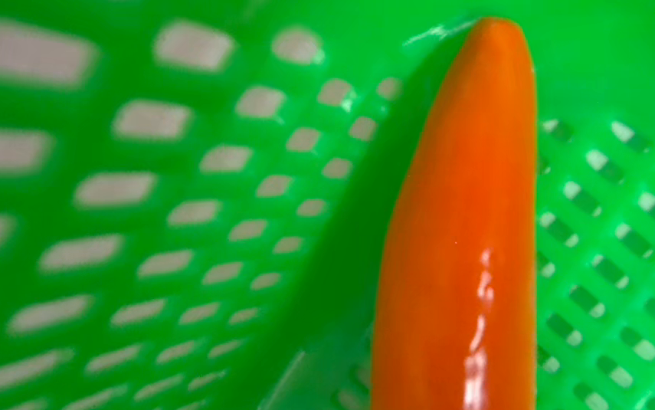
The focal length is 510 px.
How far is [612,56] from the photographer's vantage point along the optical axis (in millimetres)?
86

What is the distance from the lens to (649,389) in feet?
0.306

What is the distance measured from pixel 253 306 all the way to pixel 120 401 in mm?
25

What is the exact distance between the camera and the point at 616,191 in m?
0.091

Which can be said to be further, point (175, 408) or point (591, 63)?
point (175, 408)

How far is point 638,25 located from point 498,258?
0.048 metres

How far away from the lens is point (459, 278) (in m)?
0.072

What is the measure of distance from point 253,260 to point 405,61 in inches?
1.57

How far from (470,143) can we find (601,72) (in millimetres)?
35

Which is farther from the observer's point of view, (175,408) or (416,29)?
(175,408)

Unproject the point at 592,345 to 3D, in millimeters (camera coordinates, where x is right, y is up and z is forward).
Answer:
(55, -27, 97)

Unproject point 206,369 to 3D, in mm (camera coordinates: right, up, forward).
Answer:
(-22, -30, 106)

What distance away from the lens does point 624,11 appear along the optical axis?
0.081m

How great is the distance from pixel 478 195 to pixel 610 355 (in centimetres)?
5.2

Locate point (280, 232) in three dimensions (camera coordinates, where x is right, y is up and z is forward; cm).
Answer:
(-0.7, -0.4, 9.1)

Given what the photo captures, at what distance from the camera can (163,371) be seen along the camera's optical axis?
96 mm

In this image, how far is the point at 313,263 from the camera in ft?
0.344

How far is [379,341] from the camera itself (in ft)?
0.261

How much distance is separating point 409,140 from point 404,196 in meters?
0.015

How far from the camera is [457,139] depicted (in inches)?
3.01
